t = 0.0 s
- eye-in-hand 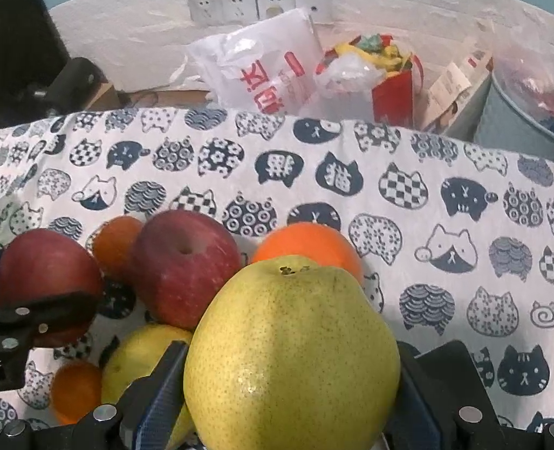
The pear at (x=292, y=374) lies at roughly 7 centimetres from the camera.
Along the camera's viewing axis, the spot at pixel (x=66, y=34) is 76 centimetres out.
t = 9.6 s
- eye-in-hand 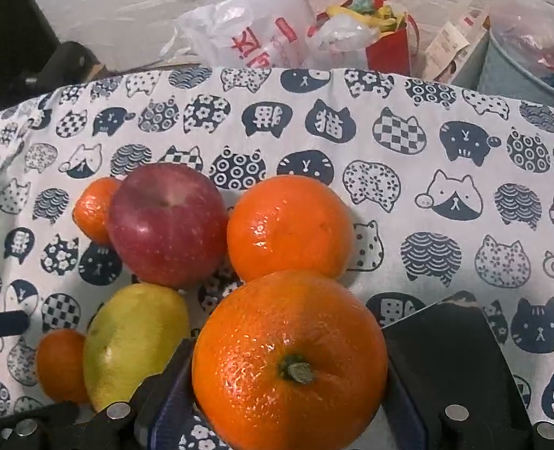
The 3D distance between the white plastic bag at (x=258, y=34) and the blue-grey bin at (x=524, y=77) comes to 49 centimetres.
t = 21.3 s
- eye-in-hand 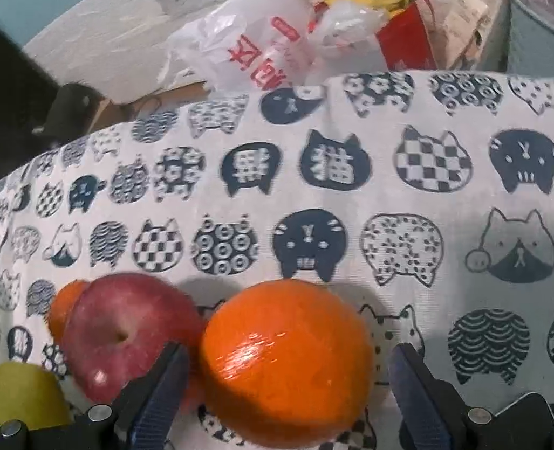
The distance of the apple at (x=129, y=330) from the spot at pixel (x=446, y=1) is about 69 centimetres.
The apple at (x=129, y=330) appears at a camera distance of 12 centimetres.
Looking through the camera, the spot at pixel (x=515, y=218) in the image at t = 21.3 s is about 13 centimetres away.
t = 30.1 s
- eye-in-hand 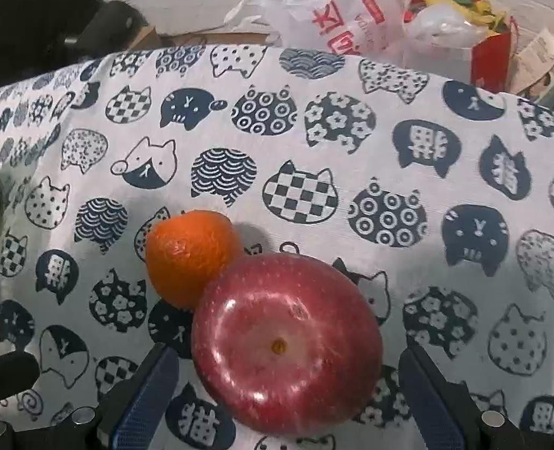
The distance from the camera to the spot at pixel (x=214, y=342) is 10 centimetres.
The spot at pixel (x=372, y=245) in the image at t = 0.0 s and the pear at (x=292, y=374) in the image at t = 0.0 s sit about 17 centimetres from each other.
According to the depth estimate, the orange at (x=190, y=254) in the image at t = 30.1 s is 13 centimetres from the camera.
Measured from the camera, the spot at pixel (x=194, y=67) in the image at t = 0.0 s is 67 centimetres away.
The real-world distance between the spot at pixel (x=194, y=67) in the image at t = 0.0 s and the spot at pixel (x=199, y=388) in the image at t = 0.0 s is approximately 73 centimetres.
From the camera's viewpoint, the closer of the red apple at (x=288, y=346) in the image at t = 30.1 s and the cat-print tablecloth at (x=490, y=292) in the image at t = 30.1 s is the red apple.
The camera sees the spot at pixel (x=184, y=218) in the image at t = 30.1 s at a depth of 14 centimetres.
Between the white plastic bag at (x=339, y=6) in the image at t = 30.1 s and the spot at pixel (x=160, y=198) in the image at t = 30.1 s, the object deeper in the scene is the white plastic bag at (x=339, y=6) in the image at t = 30.1 s.
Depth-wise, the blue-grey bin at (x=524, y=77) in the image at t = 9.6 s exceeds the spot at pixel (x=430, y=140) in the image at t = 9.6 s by 17 centimetres.
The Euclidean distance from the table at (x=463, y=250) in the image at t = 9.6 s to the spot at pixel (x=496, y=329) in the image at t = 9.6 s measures 6 centimetres.
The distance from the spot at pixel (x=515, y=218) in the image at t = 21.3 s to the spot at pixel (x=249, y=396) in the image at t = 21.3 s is 14 centimetres.
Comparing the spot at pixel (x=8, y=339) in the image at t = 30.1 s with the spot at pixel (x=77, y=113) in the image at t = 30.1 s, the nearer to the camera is the spot at pixel (x=8, y=339) in the image at t = 30.1 s.
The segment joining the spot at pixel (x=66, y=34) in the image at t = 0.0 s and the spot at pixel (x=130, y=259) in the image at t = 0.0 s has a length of 103 centimetres.
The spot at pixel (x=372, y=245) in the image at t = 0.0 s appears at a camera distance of 23 centimetres.
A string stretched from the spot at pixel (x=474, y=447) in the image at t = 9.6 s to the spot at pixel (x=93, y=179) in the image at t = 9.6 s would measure 30 centimetres.
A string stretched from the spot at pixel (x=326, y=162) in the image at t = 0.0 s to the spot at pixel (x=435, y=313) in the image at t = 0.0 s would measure 14 centimetres.
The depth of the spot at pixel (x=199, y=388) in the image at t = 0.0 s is 8 centimetres.
